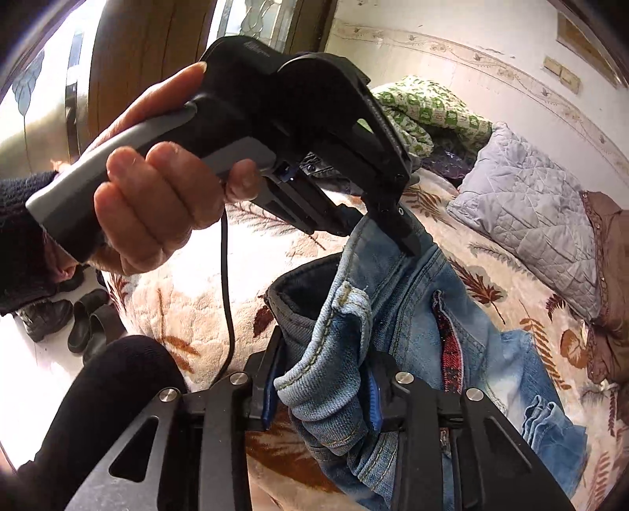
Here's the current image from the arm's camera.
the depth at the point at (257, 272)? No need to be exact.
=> 22 cm
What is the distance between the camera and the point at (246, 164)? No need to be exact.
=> 9 cm
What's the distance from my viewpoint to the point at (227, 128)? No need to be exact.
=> 8 cm
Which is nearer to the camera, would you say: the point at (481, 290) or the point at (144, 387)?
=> the point at (144, 387)
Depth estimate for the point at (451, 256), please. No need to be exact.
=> 35 cm
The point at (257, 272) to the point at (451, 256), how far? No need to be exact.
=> 30 cm
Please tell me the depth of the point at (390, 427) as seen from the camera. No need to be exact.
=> 6 cm
